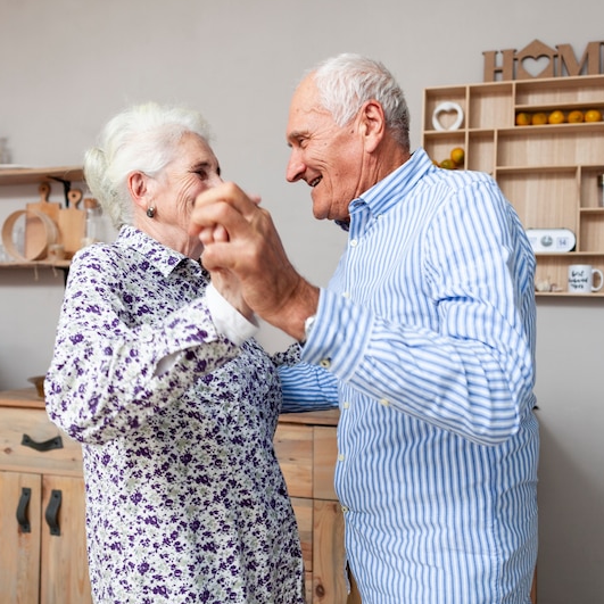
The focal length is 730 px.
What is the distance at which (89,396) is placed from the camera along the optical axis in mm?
952

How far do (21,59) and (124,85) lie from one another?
0.59m

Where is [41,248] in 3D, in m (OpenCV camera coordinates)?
(-1.20, -0.25, 3.40)

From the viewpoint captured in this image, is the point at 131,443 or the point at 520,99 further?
the point at 520,99

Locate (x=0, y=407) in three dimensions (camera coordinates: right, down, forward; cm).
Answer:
(-117, 41, 284)

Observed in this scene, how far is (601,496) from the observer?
2.78 m

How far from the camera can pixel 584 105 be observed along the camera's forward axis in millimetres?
2710

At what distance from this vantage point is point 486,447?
121 cm

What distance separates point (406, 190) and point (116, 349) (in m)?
0.62

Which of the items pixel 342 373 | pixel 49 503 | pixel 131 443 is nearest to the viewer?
pixel 342 373

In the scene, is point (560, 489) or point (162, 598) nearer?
point (162, 598)

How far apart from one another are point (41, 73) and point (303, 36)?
1325 millimetres

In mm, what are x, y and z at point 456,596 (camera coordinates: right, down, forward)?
(252, 481, 1182)

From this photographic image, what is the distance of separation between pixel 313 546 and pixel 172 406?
4.54 feet

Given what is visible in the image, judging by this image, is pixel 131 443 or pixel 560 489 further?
pixel 560 489

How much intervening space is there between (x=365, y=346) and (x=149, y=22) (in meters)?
2.95

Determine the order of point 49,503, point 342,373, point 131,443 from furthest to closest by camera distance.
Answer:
point 49,503 → point 131,443 → point 342,373

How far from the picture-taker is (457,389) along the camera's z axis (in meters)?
0.87

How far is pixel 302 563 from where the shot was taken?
1497mm

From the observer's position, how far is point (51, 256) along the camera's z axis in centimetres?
336

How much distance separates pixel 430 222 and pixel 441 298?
0.17 meters

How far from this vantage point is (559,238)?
9.09 feet

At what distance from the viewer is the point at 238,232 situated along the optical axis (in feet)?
2.69
